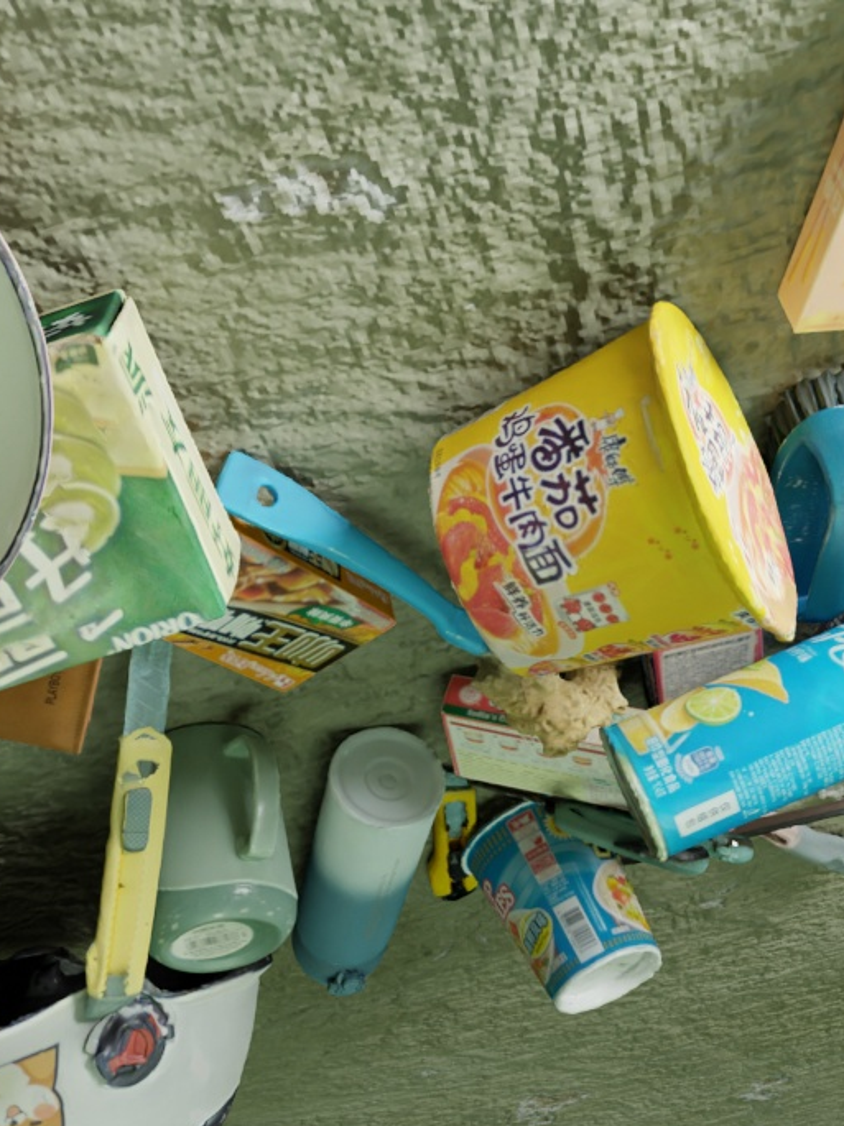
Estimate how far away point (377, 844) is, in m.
0.850
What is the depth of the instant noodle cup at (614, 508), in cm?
60.9
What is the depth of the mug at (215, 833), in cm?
77.4
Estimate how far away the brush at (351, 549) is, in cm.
68.9
